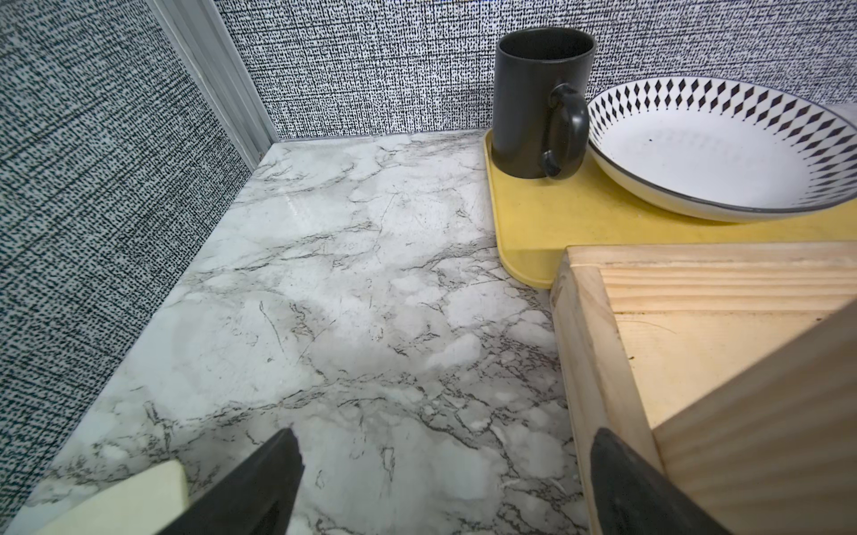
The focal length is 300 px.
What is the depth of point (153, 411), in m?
0.19
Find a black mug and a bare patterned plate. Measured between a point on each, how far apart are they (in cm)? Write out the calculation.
Black mug: pixel (534, 141), depth ≈ 26.1 cm
Bare patterned plate: pixel (721, 149), depth ≈ 28.1 cm
Offset across the image ≈ 18.3 cm
Depth offset = 28.1 − 26.1 = 2.0 cm
Distance = √(offset across the image² + depth offset²) = √(18.3² + 2.0²) = 18.4 cm
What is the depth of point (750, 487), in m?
0.08
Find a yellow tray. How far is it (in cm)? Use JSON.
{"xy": [578, 210], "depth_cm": 25.6}
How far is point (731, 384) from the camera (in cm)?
8.5
